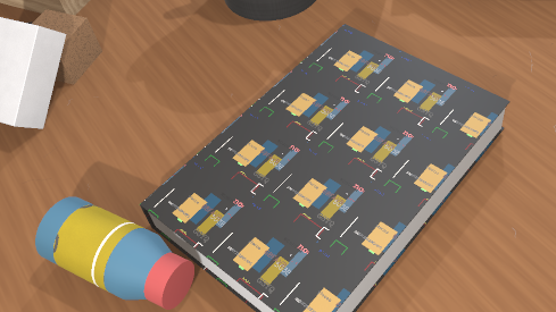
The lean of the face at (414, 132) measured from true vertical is 90 degrees.
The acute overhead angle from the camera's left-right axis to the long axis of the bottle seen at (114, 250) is 30 degrees.
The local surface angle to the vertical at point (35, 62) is 1 degree.
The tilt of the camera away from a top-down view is 39 degrees.
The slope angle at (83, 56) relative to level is 90 degrees.
